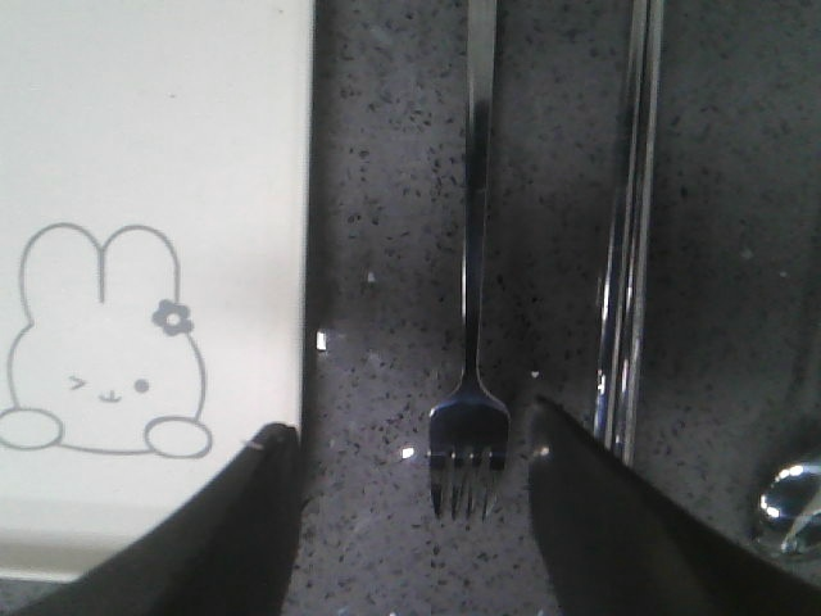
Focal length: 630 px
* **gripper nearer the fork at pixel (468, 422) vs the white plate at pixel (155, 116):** The fork
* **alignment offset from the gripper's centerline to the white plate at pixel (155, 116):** Left 3.0 in, up 2.1 in
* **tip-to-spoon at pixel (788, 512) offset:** Right 4.6 in, down 2.5 in, forward 2.6 in
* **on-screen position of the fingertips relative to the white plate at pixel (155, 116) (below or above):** Below
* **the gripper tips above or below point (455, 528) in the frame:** Above
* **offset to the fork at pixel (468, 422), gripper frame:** Right 0.6 in, down 1.3 in, forward 2.6 in
